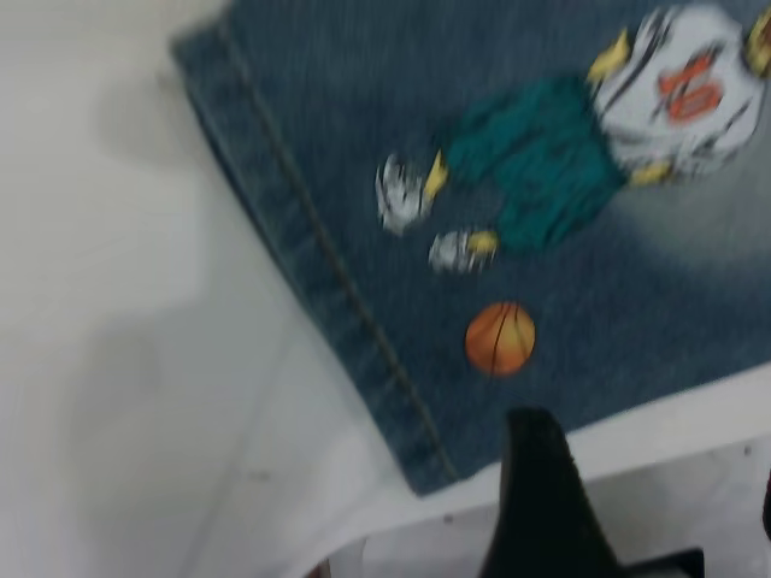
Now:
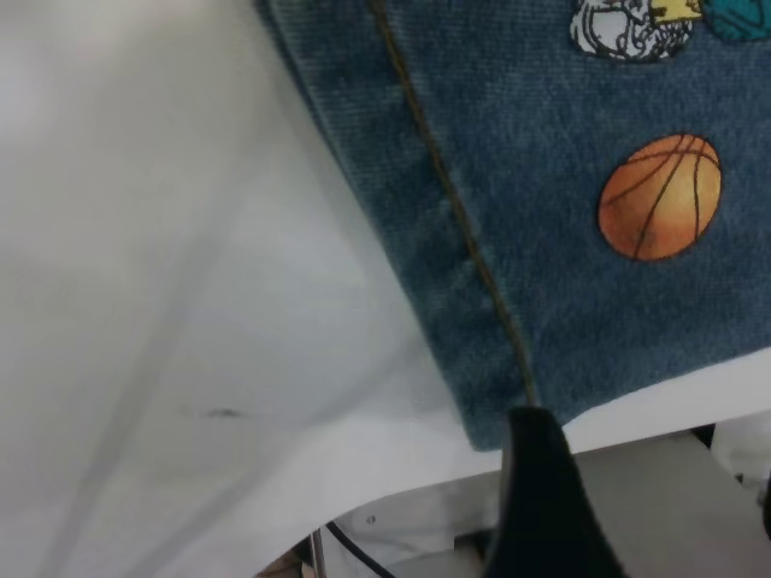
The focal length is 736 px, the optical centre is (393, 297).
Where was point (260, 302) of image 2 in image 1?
[272, 421]
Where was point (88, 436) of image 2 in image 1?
[172, 510]
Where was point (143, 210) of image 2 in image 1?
[208, 370]
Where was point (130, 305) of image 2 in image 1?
[199, 425]
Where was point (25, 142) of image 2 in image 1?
[150, 339]
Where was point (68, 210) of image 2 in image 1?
[169, 373]
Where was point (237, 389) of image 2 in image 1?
[260, 477]
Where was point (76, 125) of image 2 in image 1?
[175, 329]
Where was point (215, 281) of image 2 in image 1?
[245, 409]
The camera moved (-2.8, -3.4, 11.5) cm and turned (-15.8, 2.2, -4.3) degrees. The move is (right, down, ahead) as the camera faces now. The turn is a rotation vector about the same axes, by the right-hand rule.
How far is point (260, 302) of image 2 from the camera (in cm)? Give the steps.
In image 1: (272, 421)
Lens distortion: small
Without the rotation = (272, 421) rotated by (15.8, -2.2, 4.3) degrees = (242, 206)
Parallax in y = 206 - 302 = -96 px
Pixels from centre = 206 - 297 = -91 px
Depth = (focal length × move down - pixels from centre × move ahead) / parallax = (736 × (-3.4) - (-91) × 11.5) / (-96) = (-2502.4 - (-1046.5)) / (-96) = -1455.9 / (-96) = 15.2 cm
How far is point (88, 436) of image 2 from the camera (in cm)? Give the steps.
In image 1: (172, 510)
Lens distortion: small
Without the rotation = (172, 510) rotated by (15.8, -2.2, 4.3) degrees = (142, 285)
Parallax in y = 285 - 436 = -151 px
Pixels from centre = 285 - 297 = -12 px
Depth = (focal length × move down - pixels from centre × move ahead) / parallax = (736 × (-3.4) - (-12) × 11.5) / (-151) = (-2502.4 - (-138)) / (-151) = -2364.4 / (-151) = 15.7 cm
